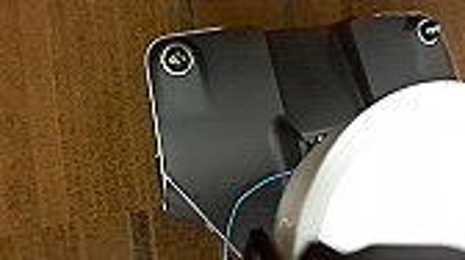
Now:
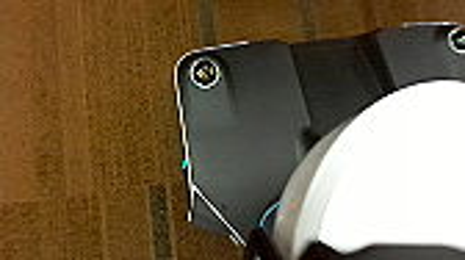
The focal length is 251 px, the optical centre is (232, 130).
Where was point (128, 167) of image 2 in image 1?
[107, 194]
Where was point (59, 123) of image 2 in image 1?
[30, 150]
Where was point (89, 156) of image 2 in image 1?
[65, 184]
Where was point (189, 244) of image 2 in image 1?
out of view
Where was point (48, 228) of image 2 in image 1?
out of view
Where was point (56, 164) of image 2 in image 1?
[29, 194]
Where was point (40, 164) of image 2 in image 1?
[11, 195]
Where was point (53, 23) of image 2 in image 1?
[18, 40]
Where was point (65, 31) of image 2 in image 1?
[31, 49]
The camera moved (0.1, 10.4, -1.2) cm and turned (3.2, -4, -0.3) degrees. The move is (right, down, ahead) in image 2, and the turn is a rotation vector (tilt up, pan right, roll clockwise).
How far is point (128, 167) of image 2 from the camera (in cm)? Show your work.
Match in image 1: (107, 194)
Lens distortion: small
Without the rotation = (107, 194) rotated by (-3.2, 4, 0.3) degrees = (126, 206)
Parallax in y = 206 - 167 = 39 px
Pixels from centre = 206 - 130 = 76 px
Depth = (focal length × move down - pixels from centre × move ahead) / parallax = (251 × 10.4 - 76 × (-1.2)) / 39 = (2610.4 - (-91.2)) / 39 = 2701.6 / 39 = 69.3 cm
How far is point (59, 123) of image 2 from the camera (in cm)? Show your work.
Match in image 1: (30, 150)
Lens distortion: small
Without the rotation = (30, 150) rotated by (-3.2, 4, 0.3) degrees = (56, 162)
Parallax in y = 162 - 123 = 39 px
Pixels from centre = 162 - 130 = 32 px
Depth = (focal length × move down - pixels from centre × move ahead) / parallax = (251 × 10.4 - 32 × (-1.2)) / 39 = (2610.4 - (-38.4)) / 39 = 2648.8 / 39 = 67.9 cm
